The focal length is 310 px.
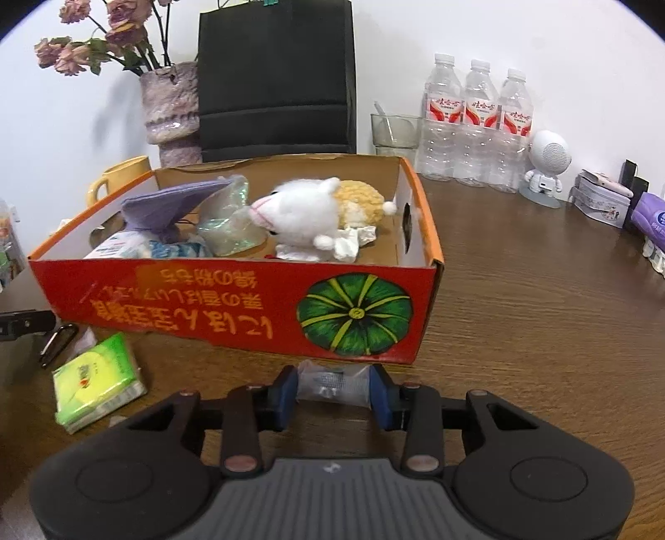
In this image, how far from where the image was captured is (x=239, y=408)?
0.079 m

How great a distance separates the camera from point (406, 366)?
18.0 centimetres

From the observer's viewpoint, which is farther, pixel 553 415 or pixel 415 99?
pixel 415 99

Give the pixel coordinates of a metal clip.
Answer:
(55,339)

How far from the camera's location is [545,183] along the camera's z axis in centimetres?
42.2

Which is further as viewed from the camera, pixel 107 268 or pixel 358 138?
pixel 358 138

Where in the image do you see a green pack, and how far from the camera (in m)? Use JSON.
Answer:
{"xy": [97, 380], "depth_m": 0.143}

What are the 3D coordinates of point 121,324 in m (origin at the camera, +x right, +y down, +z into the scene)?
(-0.161, 0.019, 0.196)

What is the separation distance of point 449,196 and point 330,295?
0.358 metres

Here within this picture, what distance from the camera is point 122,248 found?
221mm

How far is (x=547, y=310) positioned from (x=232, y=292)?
0.798 feet

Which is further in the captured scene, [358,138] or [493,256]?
[358,138]

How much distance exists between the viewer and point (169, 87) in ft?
1.275

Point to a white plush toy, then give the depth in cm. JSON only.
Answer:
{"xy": [307, 218], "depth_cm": 20.1}

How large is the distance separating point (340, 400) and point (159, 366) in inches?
4.83

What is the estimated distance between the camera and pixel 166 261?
0.149 metres

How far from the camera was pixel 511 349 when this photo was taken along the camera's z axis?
18.7 centimetres

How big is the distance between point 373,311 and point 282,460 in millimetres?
106

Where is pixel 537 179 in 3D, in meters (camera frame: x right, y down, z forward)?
(0.361, -0.212, 0.429)

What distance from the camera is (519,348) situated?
18.7cm
